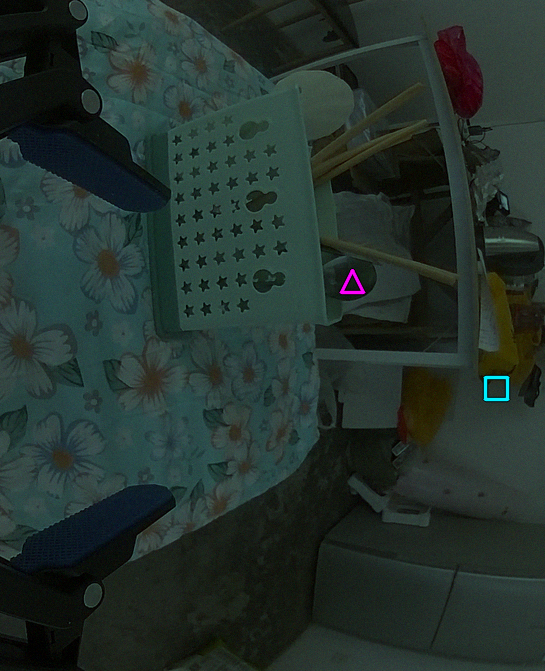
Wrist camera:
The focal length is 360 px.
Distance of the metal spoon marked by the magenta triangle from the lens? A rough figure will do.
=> 253 millimetres
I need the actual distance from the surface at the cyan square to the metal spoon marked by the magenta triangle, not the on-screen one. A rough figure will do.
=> 1915 millimetres
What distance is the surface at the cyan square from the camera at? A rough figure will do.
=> 1719 millimetres
